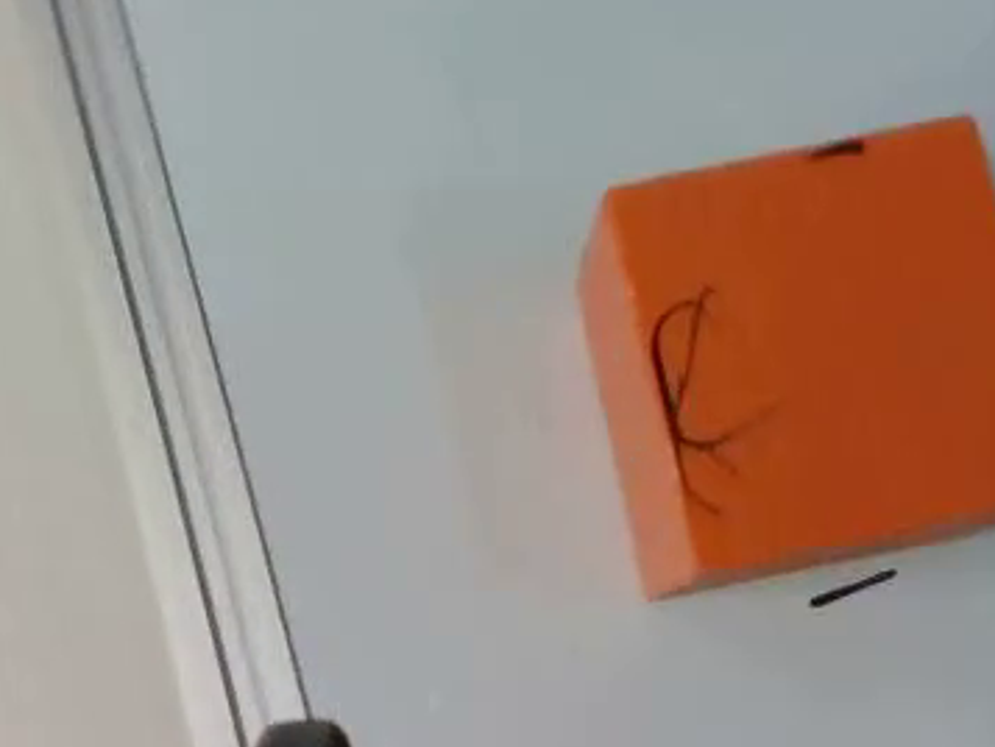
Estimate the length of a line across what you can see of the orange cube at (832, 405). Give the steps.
Actual span ≈ 5.2 cm
Edges: (778, 154), (864, 549)
Span in the image = √((864 − 778)² + (549 − 154)²) = 404 px
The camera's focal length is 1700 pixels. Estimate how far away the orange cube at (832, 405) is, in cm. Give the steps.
Depth = focal length × actual span / span in the image = 1700 × 5.2 / 404 = 21.9 cm
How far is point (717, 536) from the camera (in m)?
0.212
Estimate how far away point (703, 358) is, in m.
0.216
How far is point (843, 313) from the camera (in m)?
0.217
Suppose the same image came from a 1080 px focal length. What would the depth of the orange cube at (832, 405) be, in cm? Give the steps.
Depth = focal length × actual span / span in the image = 1080 × 5.2 / 404 = 13.9 cm
